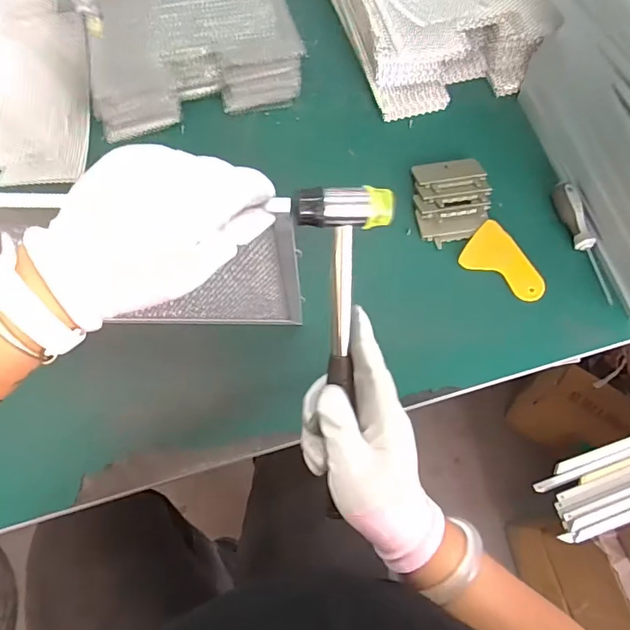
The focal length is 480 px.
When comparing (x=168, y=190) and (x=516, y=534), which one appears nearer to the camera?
(x=168, y=190)

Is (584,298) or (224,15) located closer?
(584,298)

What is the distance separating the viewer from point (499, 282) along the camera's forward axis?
56.4cm

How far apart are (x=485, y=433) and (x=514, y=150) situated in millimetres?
800

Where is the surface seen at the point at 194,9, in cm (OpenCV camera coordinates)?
(-15.4, -39.1, 61.8)

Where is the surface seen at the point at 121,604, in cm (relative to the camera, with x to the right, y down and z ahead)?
(-24.4, 36.4, 60.8)

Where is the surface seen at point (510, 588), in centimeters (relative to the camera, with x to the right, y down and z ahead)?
(14.3, 19.9, 35.3)

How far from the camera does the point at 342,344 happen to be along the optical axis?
1.086 feet

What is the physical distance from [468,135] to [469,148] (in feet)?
0.074

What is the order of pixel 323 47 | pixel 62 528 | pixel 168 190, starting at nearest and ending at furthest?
pixel 168 190
pixel 62 528
pixel 323 47

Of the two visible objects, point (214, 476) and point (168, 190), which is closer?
point (168, 190)

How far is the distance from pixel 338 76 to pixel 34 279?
557mm

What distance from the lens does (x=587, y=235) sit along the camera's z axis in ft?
1.839

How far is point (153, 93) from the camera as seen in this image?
60.7cm

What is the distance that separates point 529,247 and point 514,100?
236mm

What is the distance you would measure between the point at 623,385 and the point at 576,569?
422 millimetres

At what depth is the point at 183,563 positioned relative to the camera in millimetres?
709

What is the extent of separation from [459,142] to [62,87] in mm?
525

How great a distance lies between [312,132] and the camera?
63.5cm

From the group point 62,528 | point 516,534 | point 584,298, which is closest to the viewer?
point 584,298

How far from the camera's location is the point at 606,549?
84.6 centimetres

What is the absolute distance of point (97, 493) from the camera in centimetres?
47.8

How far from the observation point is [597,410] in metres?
1.009
